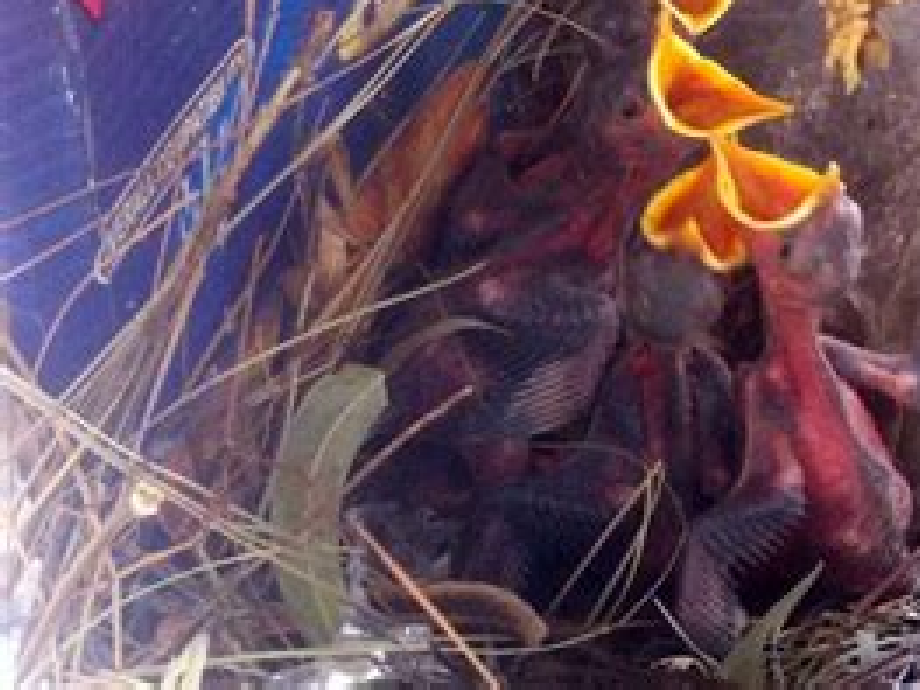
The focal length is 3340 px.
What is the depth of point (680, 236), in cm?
56.1
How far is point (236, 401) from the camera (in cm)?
56.6
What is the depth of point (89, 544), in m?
0.52
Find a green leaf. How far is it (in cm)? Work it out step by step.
Position in the image: (320, 495)
Endpoints: (306, 635), (341, 369)
Apparent span = sqrt((341 - 306)^2 + (635 - 369)^2) = 268 px
Actual span ≈ 4.4 cm
Distance from the camera = focal length * actual span / apparent span = 3340 * 4.4 / 268 = 54.8 cm
